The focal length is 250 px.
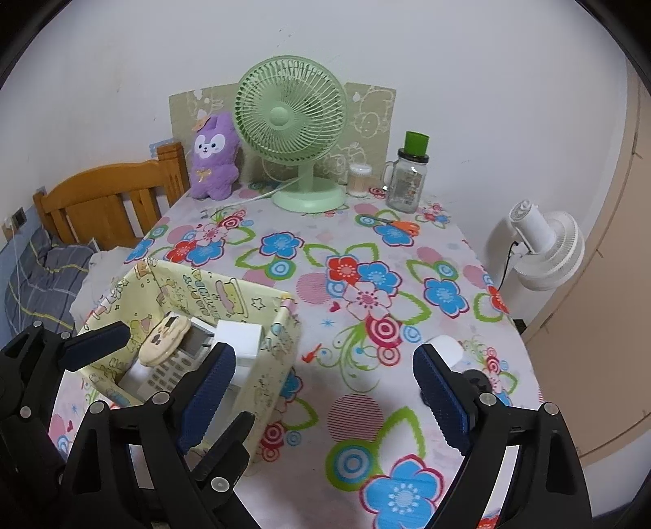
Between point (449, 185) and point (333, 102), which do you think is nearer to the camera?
point (333, 102)

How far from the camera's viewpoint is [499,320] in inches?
12.99

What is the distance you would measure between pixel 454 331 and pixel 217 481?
1.101ft

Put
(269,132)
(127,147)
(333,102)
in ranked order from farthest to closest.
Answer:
(127,147) > (269,132) > (333,102)

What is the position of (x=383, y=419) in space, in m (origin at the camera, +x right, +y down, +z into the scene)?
(0.063, 0.148, 0.228)

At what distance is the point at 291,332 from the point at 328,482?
154 millimetres

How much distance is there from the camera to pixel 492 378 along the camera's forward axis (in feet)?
0.836

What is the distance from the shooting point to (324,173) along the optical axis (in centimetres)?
64.2

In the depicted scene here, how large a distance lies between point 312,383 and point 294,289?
0.480ft

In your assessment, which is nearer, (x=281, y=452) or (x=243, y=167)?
(x=281, y=452)

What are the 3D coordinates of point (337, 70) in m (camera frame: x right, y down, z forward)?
(0.034, -0.497, 0.444)

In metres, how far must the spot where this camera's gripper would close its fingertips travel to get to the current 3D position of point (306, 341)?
0.173

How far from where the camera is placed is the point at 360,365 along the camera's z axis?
0.277 m

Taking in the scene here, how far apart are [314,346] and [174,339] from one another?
164mm

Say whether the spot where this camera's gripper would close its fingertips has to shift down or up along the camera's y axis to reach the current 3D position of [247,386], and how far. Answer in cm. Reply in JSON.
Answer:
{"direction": "down", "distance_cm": 3.8}

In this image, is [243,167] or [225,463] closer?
[225,463]

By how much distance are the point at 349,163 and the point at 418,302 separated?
440 millimetres

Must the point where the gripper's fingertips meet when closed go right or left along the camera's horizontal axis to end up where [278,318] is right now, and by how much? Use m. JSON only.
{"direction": "left", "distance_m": 0.038}

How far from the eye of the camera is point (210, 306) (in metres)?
0.257

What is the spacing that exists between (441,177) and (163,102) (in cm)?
82.8

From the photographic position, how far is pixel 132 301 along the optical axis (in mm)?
231

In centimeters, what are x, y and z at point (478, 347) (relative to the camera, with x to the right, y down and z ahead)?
(21.8, 9.6, 29.3)

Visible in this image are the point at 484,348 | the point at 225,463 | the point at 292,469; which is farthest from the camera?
the point at 484,348

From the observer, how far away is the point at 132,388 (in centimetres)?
21.1

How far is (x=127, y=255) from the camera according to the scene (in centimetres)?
49.9

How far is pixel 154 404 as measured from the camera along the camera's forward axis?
0.064 meters

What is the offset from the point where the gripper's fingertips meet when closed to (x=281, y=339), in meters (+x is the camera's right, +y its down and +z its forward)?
(-0.036, 0.014, 0.072)
